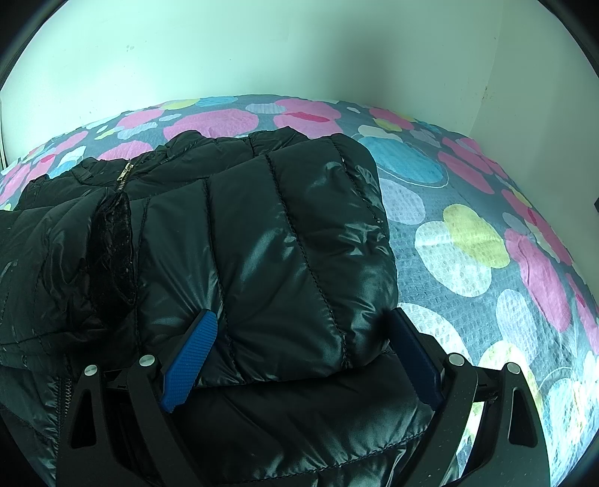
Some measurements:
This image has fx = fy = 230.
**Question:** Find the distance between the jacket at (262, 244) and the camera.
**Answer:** 12.2 centimeters.

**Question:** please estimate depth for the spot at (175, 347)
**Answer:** 7.2 centimeters.

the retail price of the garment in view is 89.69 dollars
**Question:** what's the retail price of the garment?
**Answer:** 89.69 dollars

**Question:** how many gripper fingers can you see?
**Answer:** two

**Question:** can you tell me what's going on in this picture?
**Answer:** a gripper is held over a shiny black puffer jacket that's lying folded on a bed or similar surface with a colourful patterned cover.

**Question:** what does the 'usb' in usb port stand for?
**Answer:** universal serial bus

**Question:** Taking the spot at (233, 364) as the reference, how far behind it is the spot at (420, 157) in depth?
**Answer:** 23.0 centimeters.

